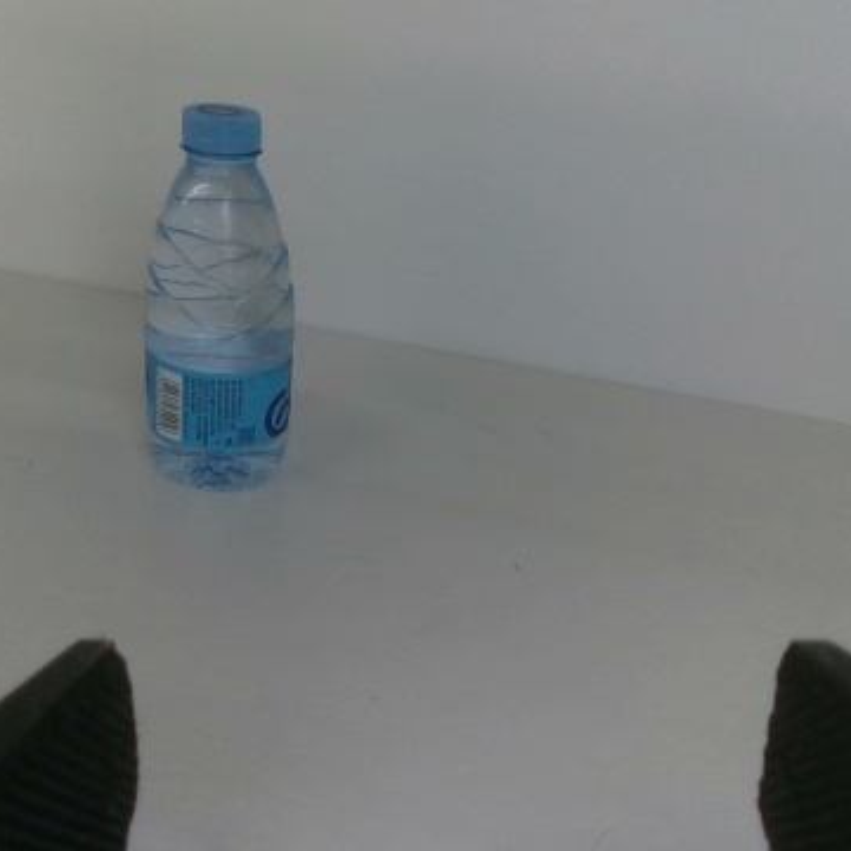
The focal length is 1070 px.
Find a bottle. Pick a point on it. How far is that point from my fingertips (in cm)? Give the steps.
Where the fingertips would meet: pixel (463, 710), depth ≈ 11.9 cm
Bottle: pixel (221, 308), depth ≈ 44.0 cm
Forward = object depth − fingertip depth = 44.0 − 11.9 = 32.1 cm
Right of the fingertips ≈ -8.2 cm
Down from the fingertips ≈ -8.0 cm
Straight-line distance = √(forward² + right² + down²) = √(32.1² + (-8.2)² + (-8.0)²) = 34.1 cm
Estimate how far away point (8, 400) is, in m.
0.538
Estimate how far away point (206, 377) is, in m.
0.451
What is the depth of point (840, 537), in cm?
51.3
